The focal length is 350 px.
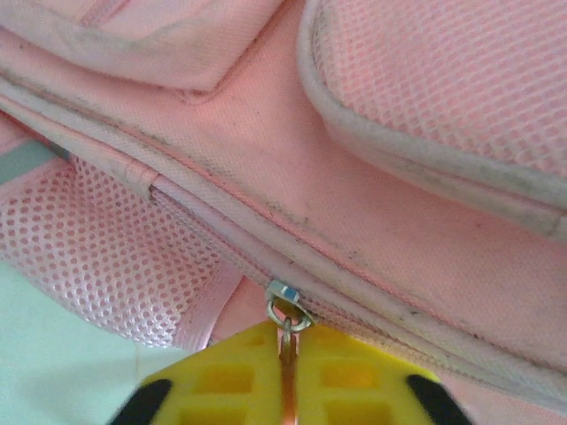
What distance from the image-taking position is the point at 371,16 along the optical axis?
0.078 meters

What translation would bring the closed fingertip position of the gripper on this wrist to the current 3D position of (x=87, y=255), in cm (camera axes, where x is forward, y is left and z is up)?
(1.8, 6.5, 2.1)

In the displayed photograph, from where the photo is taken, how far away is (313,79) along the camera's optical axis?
0.078 metres

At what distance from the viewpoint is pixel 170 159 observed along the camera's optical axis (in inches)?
3.48

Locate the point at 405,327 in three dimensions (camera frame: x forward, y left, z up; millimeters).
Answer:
(76, -27, -25)

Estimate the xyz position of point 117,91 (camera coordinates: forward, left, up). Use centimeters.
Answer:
(9.3, 4.5, 3.3)

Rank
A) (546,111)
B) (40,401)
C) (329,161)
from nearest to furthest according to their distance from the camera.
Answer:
(546,111) < (329,161) < (40,401)

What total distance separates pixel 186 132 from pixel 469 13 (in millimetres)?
69

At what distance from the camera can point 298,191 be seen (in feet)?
0.279

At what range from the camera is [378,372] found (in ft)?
0.218

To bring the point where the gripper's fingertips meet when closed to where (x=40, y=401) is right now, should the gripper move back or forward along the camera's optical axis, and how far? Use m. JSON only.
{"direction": "forward", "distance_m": 0.065}

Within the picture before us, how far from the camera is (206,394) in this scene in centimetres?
6.0

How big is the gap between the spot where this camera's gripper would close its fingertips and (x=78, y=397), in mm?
129

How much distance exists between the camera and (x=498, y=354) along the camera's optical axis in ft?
0.236

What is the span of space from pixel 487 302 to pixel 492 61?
0.165 ft

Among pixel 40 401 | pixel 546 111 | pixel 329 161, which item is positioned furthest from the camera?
pixel 40 401

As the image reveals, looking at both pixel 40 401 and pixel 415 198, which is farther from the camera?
pixel 40 401

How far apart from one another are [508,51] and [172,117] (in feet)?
0.254

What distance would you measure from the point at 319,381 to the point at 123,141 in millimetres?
75

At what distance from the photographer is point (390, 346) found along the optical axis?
80 millimetres

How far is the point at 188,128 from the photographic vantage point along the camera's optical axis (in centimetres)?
9.0

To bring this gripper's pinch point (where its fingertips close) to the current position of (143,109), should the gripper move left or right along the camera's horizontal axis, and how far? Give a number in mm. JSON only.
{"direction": "left", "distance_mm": 39}

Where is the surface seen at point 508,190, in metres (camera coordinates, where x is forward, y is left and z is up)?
(0.064, -0.042, 0.004)

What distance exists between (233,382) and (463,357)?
0.161 ft

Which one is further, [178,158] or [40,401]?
[40,401]

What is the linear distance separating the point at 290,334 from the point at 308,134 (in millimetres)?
49

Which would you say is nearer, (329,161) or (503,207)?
(503,207)
